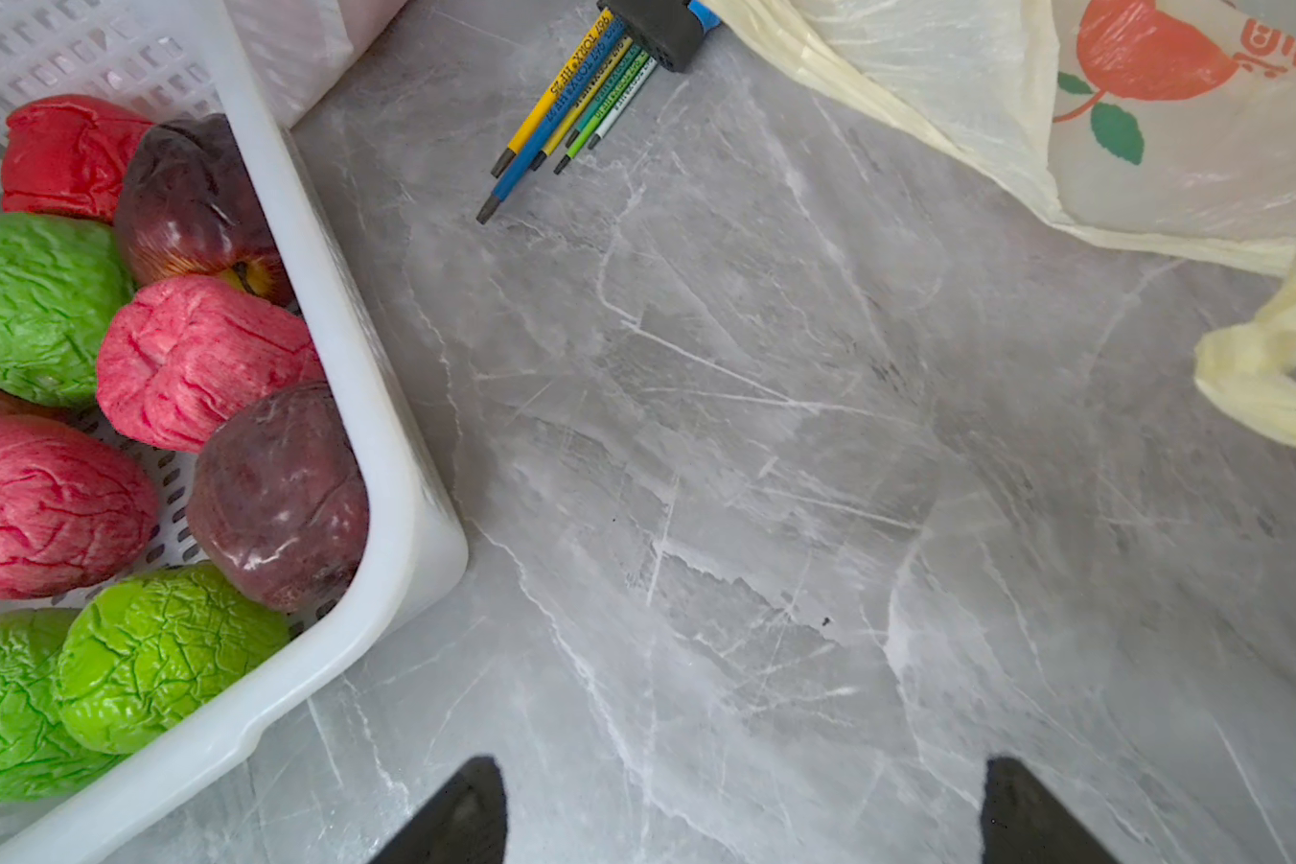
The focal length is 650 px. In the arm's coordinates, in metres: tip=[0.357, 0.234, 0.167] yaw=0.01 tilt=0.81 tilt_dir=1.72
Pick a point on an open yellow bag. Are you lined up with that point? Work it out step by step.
Open yellow bag: pixel (967, 33)
Where the gripper would land if lowered straight down: (797, 719)
Error right in the image ≈ 0.062 m
Error up in the image ≈ 0.186 m
Image right, in the arm's axes = (cos(yaw), sin(yaw)) = (cos(0.01), sin(0.01)) = (1.000, 0.010)
Image up, in the arm's axes = (-sin(yaw), cos(yaw)) = (-0.010, 1.000)
Move = error right × image right + error up × image up = 0.062 × (1.000, 0.010) + 0.186 × (-0.010, 1.000) = (0.060, 0.187) m
New position = tip + move = (0.357, 0.234) + (0.060, 0.187) = (0.417, 0.421) m
Length of the move = √(0.060² + 0.187²) = 0.196 m
Lined up (within 0.02 m)? 0.196 ≥ 0.02, so no
